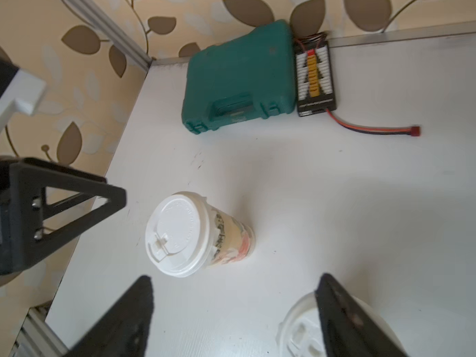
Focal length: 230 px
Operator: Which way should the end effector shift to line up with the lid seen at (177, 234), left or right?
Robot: Left.
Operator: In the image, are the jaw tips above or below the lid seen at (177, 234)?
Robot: Below.
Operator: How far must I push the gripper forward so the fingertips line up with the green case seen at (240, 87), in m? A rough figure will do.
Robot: 0.41 m.
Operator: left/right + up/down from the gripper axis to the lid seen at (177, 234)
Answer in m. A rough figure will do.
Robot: 0.07 m left; 0.11 m down.
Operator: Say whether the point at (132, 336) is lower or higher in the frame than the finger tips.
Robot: Lower.
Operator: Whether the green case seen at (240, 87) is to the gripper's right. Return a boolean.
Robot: True
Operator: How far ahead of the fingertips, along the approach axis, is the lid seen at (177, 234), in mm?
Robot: 141 mm.
